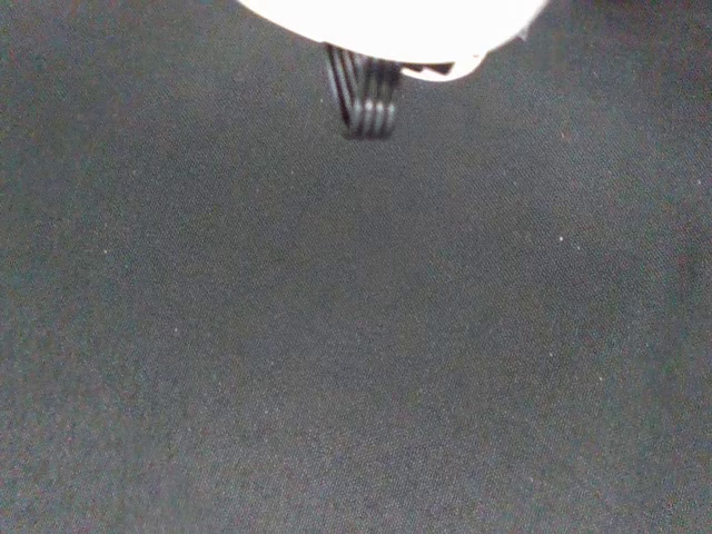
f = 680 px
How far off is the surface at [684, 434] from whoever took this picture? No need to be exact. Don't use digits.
one hundred ninety-one millimetres
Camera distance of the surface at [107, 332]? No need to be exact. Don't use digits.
one hundred ninety-four millimetres
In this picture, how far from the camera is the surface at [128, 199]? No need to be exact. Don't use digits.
one hundred ninety-eight millimetres
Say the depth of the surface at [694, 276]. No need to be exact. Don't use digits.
one hundred ninety-six millimetres
